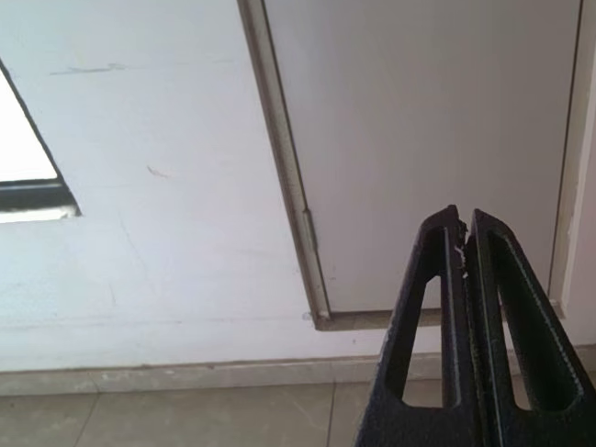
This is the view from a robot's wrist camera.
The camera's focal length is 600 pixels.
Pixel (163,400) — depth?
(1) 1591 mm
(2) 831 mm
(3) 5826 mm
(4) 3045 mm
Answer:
(1) 1591 mm
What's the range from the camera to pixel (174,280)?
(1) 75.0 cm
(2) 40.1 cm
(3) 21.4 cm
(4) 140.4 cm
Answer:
(4) 140.4 cm
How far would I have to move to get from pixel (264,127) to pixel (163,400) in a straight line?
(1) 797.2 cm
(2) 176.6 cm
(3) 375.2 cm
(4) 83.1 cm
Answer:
(4) 83.1 cm
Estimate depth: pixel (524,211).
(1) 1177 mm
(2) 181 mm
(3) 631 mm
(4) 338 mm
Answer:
(1) 1177 mm
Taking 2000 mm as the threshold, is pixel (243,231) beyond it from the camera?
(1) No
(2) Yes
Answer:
(1) No
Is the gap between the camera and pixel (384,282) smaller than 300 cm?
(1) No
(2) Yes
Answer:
(2) Yes
